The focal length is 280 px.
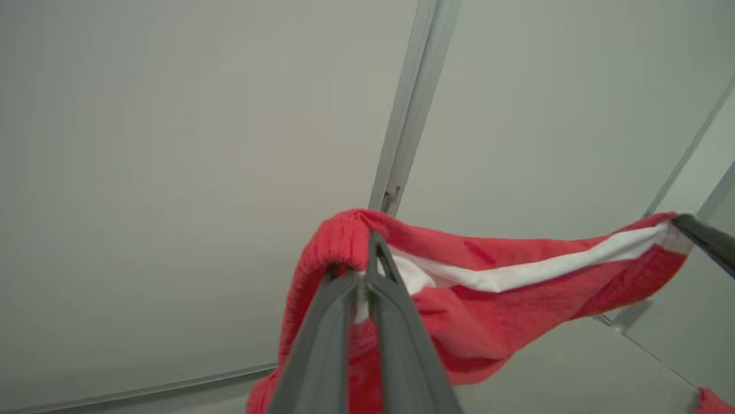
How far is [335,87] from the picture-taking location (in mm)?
389

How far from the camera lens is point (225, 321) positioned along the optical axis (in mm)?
499

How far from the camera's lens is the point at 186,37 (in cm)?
29.7

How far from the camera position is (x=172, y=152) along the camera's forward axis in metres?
0.352

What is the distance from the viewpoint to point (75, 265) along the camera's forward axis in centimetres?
36.0

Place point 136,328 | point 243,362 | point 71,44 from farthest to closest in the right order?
point 243,362
point 136,328
point 71,44

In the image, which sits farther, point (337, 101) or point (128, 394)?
point (128, 394)

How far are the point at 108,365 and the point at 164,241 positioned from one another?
0.249m

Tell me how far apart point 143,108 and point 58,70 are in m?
0.081

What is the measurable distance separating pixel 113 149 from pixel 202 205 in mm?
119

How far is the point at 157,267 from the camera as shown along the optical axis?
41.1cm

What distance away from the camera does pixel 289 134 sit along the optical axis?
1.301ft

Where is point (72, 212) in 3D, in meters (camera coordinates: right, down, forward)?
(-0.369, -0.008, 0.336)

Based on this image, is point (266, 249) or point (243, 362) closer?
point (266, 249)

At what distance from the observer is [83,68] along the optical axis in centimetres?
27.9

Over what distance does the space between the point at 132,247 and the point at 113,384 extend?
0.893 feet

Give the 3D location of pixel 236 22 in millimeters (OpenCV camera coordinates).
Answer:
(-146, -219, 307)

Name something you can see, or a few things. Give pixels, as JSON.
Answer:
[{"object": "red garment", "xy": [488, 299]}]
